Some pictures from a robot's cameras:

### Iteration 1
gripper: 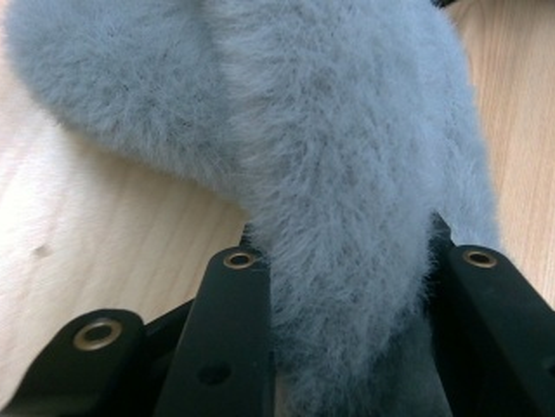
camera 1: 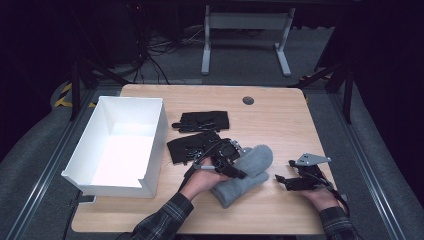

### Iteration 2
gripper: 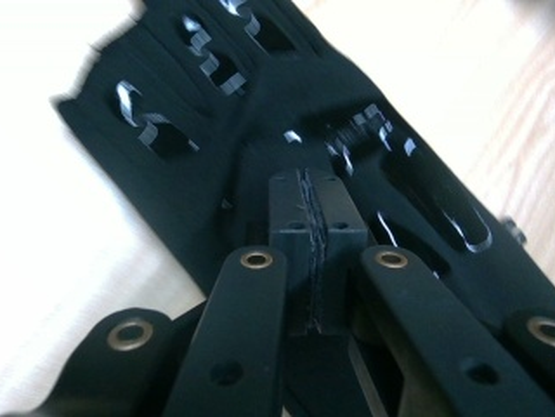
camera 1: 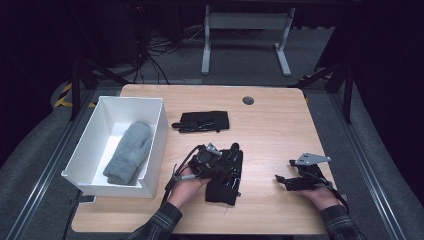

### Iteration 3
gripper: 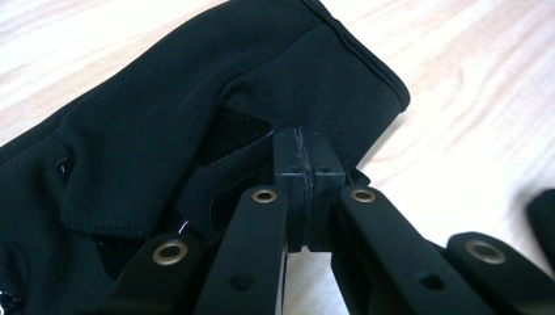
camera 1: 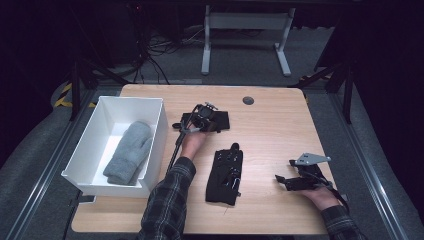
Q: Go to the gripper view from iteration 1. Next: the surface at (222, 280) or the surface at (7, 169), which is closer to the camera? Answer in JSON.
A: {"estimate": "surface at (222, 280)"}
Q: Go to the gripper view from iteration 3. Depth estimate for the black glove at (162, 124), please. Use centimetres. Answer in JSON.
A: {"estimate_cm": 10.0}
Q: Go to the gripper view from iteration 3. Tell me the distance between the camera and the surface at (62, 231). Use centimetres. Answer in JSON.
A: {"estimate_cm": 8.7}
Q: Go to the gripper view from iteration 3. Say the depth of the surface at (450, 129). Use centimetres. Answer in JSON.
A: {"estimate_cm": 13.1}
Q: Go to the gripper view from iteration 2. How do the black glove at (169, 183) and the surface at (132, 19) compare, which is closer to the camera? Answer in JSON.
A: {"estimate": "black glove at (169, 183)"}
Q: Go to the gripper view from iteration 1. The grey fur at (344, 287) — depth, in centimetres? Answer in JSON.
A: {"estimate_cm": 7.5}
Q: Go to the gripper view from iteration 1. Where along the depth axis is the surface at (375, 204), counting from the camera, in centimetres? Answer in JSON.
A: {"estimate_cm": 7.7}
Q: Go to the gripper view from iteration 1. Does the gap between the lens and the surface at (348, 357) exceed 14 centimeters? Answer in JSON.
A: {"estimate": false}
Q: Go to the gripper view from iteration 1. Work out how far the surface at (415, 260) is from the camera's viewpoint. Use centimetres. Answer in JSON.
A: {"estimate_cm": 7.7}
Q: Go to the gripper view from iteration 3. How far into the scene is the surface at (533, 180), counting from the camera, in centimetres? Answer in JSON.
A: {"estimate_cm": 12.7}
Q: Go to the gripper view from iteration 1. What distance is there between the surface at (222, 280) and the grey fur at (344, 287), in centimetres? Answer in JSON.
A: {"estimate_cm": 2.4}
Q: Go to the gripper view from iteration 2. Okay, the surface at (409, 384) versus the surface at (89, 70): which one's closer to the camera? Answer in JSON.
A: {"estimate": "surface at (409, 384)"}
